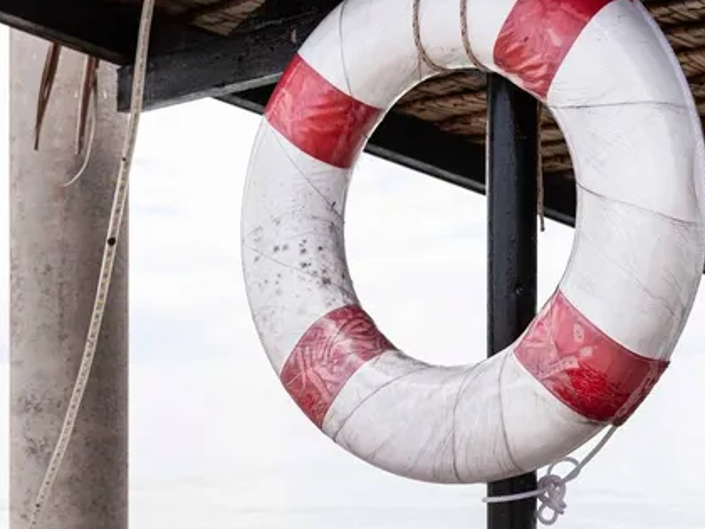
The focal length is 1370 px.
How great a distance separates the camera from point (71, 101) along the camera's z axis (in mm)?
4873

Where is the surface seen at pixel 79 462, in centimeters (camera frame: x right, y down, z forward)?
(-93, 68, 473)

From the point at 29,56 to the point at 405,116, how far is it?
1447mm

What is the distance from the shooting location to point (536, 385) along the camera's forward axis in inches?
99.5

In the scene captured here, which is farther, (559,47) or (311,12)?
(311,12)

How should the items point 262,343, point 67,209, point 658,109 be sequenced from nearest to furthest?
1. point 658,109
2. point 262,343
3. point 67,209

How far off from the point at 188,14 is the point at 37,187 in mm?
1332

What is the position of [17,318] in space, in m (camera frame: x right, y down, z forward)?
(-1.17, 0.19, 4.87)

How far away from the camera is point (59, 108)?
192 inches

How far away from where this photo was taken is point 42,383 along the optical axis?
478cm

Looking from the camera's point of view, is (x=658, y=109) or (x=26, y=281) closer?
(x=658, y=109)

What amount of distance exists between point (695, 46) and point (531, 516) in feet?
4.83

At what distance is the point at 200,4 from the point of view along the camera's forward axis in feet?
12.1

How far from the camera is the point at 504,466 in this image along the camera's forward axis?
2592 millimetres

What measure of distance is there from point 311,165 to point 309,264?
0.71 feet

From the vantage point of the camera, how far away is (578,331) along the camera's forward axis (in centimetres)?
249

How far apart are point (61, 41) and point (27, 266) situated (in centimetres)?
134

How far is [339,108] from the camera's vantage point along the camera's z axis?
9.53 feet

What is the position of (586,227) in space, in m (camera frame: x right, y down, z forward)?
(0.43, -0.07, 2.52)

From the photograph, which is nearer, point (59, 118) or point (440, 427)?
point (440, 427)

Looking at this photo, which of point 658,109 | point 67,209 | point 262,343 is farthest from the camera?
point 67,209

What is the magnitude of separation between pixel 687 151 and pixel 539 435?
0.59 m

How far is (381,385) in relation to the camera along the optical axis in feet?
8.87
